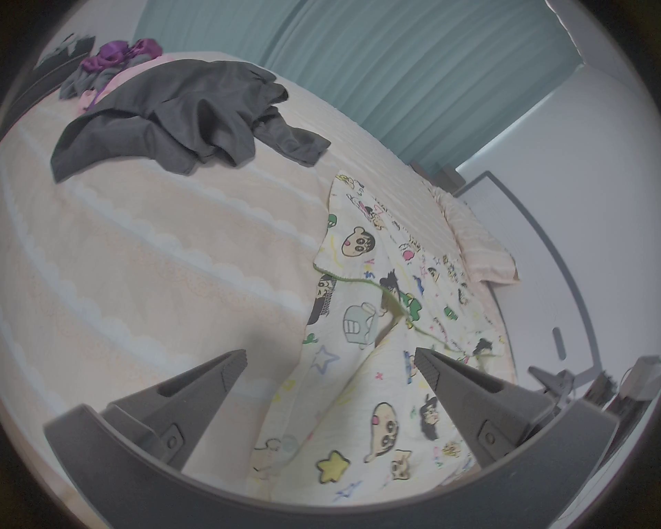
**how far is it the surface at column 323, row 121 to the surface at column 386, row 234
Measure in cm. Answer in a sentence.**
The straight-line distance between the surface at column 323, row 121 and the surface at column 386, row 234 is 51.3 centimeters.

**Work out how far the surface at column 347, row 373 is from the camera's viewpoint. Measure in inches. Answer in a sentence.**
Seen from the camera, the surface at column 347, row 373 lies at a depth of 5.1 inches.

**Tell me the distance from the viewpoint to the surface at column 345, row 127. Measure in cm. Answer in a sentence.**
The depth of the surface at column 345, row 127 is 64.6 centimeters.

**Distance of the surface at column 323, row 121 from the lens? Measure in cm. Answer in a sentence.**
The surface at column 323, row 121 sits 51.6 centimeters from the camera.

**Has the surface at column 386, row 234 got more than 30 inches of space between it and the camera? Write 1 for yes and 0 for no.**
0

